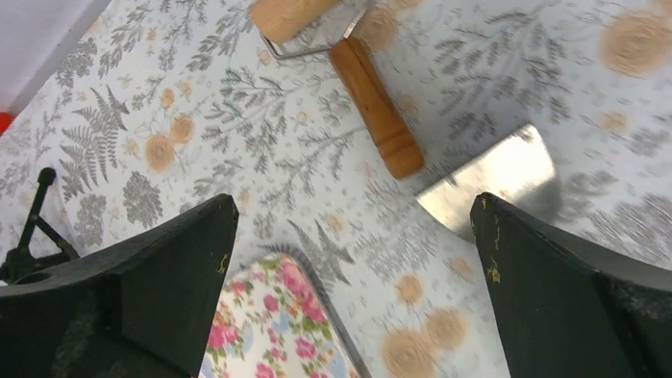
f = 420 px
### Which side edge of the image, left or right, would the metal scraper reach first if pushed sideways along the shortest route out? Answer in JSON.
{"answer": "right"}

### For an observer opposite the camera and looking at it, does the brown wooden handle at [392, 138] appear to the right of the metal scraper? Answer in JSON.
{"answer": "yes"}

